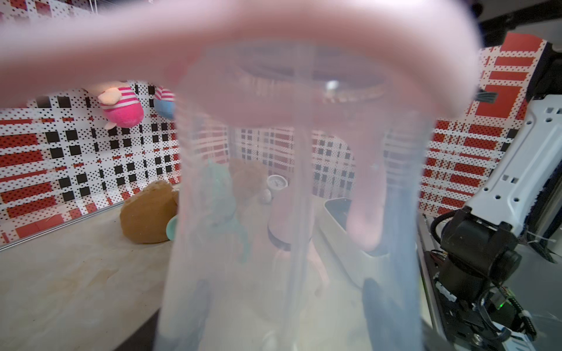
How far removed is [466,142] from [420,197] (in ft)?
0.615

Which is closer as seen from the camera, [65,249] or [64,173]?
[65,249]

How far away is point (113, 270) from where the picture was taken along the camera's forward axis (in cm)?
34.1

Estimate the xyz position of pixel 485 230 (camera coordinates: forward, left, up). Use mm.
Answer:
(287, -294, -78)

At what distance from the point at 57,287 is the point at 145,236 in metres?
0.124

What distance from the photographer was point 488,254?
279 mm

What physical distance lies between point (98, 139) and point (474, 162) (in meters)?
1.004

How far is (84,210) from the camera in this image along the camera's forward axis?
1.648 feet

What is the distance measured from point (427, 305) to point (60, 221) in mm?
794

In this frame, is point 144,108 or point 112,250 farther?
point 144,108

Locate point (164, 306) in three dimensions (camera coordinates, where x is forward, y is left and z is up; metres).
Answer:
(0.048, 0.029, -0.031)

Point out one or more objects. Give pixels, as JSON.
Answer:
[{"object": "small clear plastic baby bottle", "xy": [292, 213]}]

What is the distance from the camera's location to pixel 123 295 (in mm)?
303

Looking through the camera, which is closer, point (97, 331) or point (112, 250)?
point (97, 331)

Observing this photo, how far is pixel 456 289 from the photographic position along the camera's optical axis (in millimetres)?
333

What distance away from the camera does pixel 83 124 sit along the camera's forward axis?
0.466 meters

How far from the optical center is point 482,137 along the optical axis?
0.529 meters

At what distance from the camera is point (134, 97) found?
0.450m
